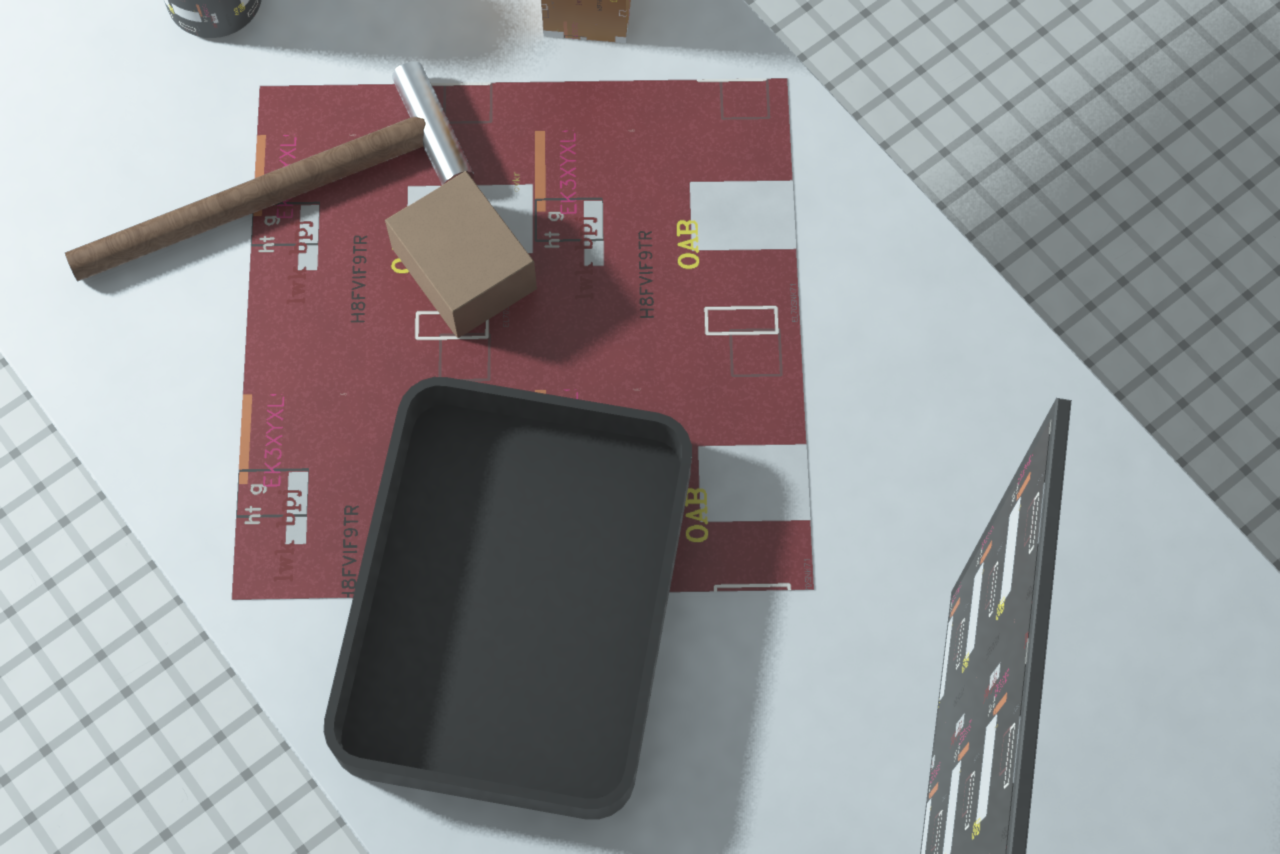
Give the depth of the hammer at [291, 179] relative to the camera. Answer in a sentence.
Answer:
The range from the camera to the hammer at [291, 179] is 1.59 metres.
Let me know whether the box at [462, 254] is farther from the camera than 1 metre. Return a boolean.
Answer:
true
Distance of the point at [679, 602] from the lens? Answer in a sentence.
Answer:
The photo places the point at [679, 602] at a depth of 1.49 metres.
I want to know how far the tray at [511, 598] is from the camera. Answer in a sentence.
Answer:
The tray at [511, 598] lies at roughly 1.49 metres from the camera.
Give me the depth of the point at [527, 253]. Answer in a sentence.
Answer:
The camera sees the point at [527, 253] at a depth of 1.54 metres.
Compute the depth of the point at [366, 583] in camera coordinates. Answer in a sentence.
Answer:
From the lens, the point at [366, 583] is about 1.45 metres away.
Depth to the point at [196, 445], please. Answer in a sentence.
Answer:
From the viewpoint of this photo, the point at [196, 445] is 1.54 metres away.
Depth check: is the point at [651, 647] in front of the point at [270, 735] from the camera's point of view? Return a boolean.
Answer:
true
